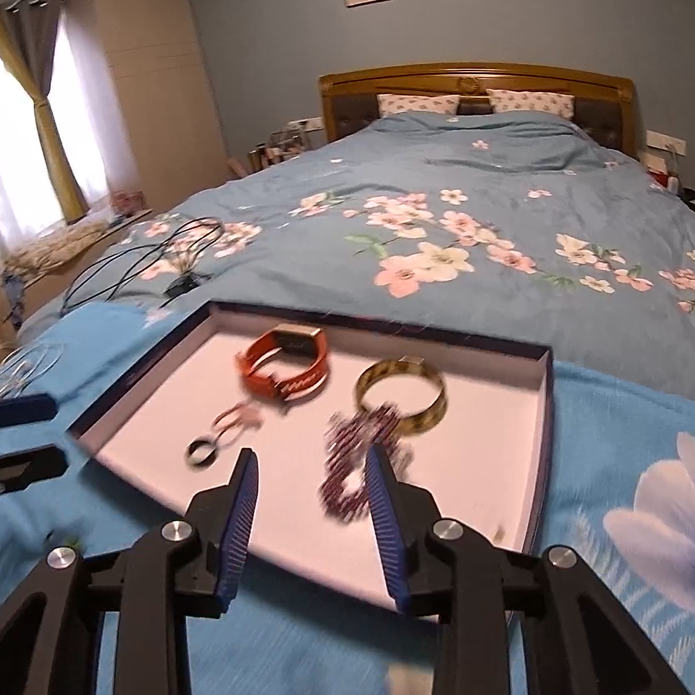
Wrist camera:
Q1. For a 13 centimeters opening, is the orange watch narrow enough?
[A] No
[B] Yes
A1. B

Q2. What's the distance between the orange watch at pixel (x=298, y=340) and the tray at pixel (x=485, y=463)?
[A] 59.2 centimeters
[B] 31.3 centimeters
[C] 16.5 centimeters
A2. C

